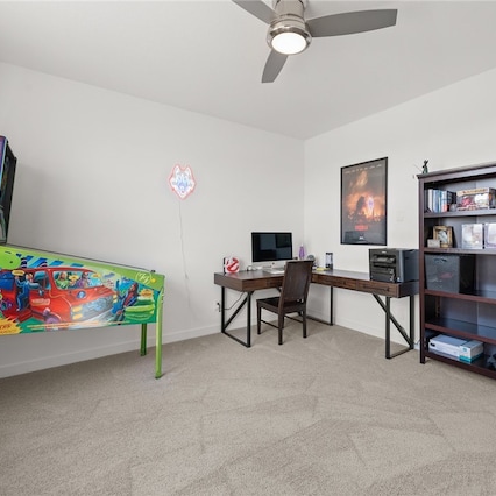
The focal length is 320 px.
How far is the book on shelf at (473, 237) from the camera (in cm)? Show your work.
Edge pixels: (472, 223), (472, 249)
True span ≈ 22.6 cm
Apparent span = 249 - 223 = 26 px
Distance = focal length * true span / apparent span = 320 * 22.6 / 26 = 278.2 cm
